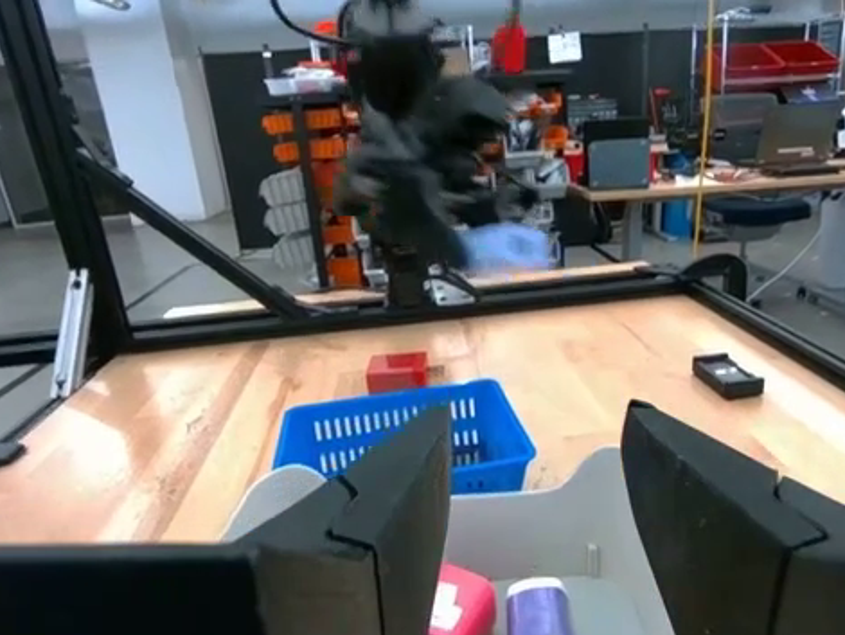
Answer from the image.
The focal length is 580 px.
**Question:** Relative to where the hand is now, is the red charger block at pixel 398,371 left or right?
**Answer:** left

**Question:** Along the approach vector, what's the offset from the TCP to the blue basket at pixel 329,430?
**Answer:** 25.8 centimetres

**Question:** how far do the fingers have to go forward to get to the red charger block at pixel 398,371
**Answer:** 38.0 centimetres

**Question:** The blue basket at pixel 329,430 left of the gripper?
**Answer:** yes

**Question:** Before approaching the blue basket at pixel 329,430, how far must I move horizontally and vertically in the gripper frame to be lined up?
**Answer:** 11.6 centimetres left and 15.5 centimetres down

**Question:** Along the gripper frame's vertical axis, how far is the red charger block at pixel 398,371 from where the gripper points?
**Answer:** 16.5 centimetres down

